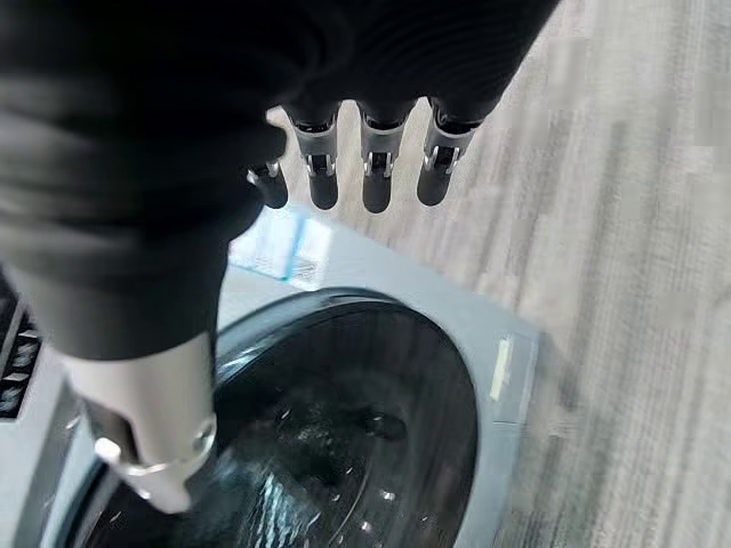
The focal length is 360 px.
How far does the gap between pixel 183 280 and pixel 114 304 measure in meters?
0.011

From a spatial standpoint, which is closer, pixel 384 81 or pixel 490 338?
pixel 384 81

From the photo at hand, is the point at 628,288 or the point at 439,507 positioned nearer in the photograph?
the point at 439,507

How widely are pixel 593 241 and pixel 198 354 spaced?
0.728m

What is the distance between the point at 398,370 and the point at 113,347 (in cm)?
30.0

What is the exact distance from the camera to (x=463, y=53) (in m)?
0.069

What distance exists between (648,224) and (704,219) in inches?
2.71

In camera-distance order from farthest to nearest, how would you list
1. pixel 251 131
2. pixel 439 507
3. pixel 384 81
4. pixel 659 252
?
pixel 659 252 → pixel 439 507 → pixel 384 81 → pixel 251 131

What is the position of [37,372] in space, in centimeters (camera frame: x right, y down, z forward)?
(-17.9, 4.8, 20.8)

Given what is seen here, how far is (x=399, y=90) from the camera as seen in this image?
7.9 centimetres

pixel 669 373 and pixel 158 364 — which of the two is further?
pixel 669 373

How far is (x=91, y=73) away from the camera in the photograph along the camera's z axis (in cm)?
4.2

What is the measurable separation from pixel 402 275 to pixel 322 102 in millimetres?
302

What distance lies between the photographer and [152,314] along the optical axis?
0.210 ft

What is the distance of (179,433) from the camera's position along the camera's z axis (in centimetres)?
8.3

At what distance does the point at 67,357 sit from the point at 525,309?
70.7cm

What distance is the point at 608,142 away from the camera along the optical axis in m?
0.666

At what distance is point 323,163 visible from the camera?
0.562 feet

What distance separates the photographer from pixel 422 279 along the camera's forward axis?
40.0 centimetres

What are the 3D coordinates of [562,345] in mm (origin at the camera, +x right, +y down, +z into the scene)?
(366, 93, 613)

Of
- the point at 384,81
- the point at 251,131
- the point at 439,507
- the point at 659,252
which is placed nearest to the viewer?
the point at 251,131

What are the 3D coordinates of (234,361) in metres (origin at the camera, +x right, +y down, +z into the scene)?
(-0.079, 0.050, 0.252)

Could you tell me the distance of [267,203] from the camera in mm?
199
